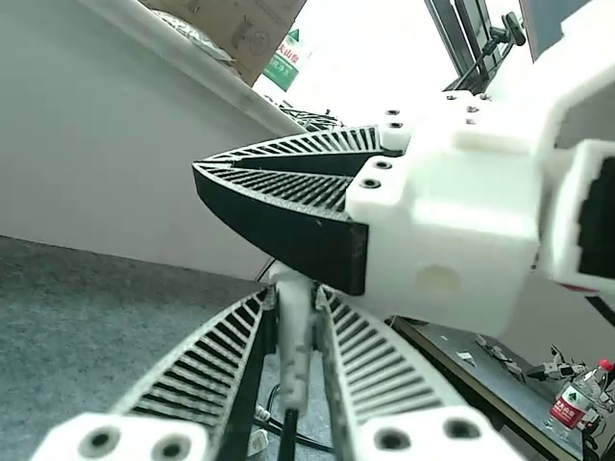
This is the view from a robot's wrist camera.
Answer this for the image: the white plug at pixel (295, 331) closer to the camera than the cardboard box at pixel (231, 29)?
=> Yes
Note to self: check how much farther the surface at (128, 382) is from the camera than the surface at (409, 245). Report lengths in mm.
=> ~271 millimetres
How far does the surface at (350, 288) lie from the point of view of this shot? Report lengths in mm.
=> ~119 millimetres
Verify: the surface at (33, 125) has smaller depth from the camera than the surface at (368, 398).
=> No
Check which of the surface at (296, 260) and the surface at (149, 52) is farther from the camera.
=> The surface at (149, 52)
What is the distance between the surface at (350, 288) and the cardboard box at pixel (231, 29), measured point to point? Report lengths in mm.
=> ~467 millimetres
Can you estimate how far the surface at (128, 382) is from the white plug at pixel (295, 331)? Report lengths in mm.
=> ~319 millimetres
